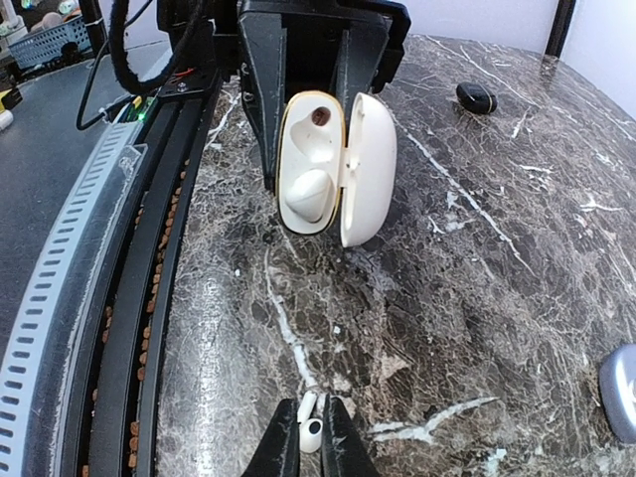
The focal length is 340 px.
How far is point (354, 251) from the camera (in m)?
0.218
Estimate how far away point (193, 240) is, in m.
0.226
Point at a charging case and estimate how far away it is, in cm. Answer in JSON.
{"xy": [323, 166], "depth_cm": 11.8}
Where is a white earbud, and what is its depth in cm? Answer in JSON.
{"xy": [312, 427], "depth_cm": 14.8}
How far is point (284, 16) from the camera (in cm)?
13.2
